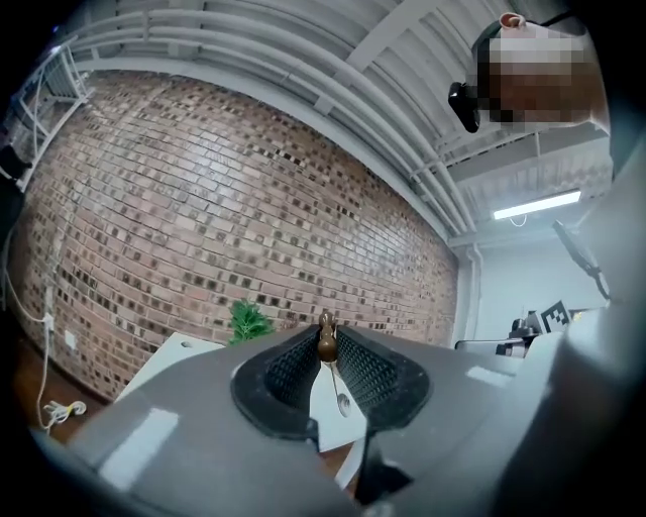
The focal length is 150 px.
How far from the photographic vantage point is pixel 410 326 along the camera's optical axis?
1.440 m

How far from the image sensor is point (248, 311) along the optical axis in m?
0.561

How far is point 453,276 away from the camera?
2.380 m

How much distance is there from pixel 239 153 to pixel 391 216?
135.4cm

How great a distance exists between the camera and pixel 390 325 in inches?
49.64

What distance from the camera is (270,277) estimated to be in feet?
2.598

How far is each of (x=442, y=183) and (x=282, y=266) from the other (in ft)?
6.311

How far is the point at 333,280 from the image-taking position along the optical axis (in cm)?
99.7

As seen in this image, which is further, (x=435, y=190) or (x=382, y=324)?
(x=435, y=190)

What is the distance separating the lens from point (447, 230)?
7.676 ft

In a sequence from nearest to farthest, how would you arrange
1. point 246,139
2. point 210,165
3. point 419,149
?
point 210,165, point 246,139, point 419,149

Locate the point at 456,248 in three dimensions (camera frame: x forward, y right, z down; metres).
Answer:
(2.391, 2.518, -0.149)

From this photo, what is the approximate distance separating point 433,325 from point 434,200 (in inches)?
66.26

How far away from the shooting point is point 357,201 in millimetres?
1186

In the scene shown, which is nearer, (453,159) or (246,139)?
(246,139)

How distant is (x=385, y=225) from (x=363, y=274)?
1.737ft

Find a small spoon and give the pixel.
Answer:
[341,400]

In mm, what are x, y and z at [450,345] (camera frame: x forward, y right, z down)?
(2218, 2442, 1746)
